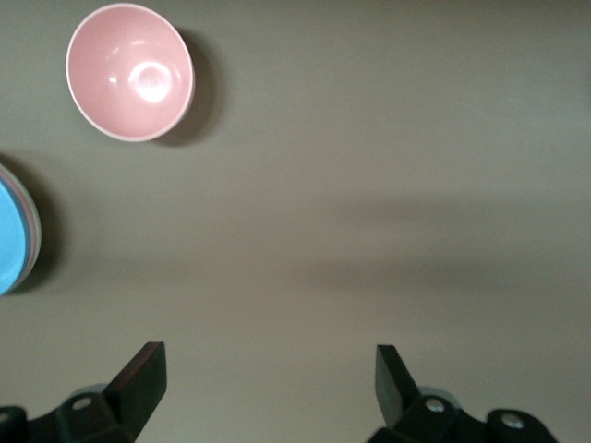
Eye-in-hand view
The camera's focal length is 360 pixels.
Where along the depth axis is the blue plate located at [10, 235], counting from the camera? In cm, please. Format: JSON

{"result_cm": 44.4}

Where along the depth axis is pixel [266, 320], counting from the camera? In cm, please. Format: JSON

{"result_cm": 48.0}

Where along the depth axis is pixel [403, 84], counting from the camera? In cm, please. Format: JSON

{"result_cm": 41.0}

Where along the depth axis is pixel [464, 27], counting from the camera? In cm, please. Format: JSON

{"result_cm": 39.5}

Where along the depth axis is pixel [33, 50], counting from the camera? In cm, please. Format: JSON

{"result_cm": 42.2}

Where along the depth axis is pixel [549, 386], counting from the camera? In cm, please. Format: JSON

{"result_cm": 48.1}

